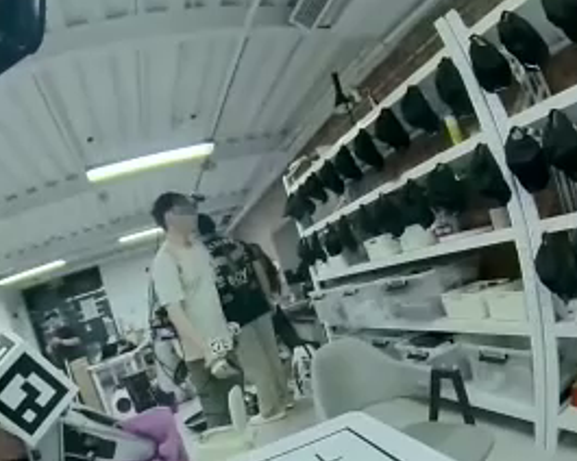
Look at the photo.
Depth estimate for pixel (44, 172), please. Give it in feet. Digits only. 10.0
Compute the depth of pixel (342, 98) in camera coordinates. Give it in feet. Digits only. 8.4
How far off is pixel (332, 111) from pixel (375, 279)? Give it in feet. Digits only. 6.4
